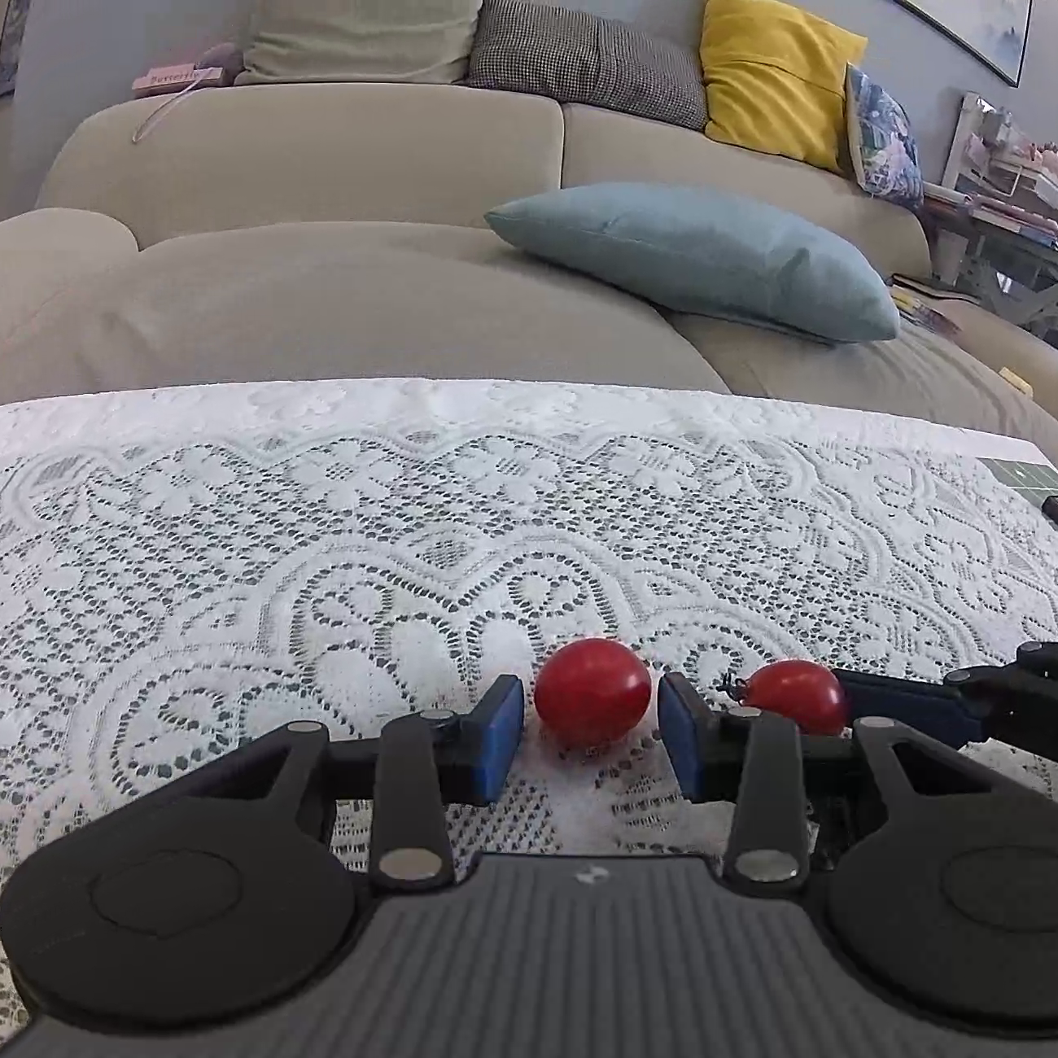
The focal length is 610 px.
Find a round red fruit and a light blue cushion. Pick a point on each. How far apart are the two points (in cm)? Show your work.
Round red fruit: at (594, 688), depth ≈ 15.3 cm
Light blue cushion: at (702, 251), depth ≈ 55.8 cm
Gap in the image plane ≈ 35.1 cm
Depth gap = 55.8 − 15.3 = 40.5 cm
Total distance = √(gap in the image plane² + depth gap²) = √(35.1² + 40.5²) = 53.6 cm
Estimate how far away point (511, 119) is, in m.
0.88
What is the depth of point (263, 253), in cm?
53.3
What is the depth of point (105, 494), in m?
0.20
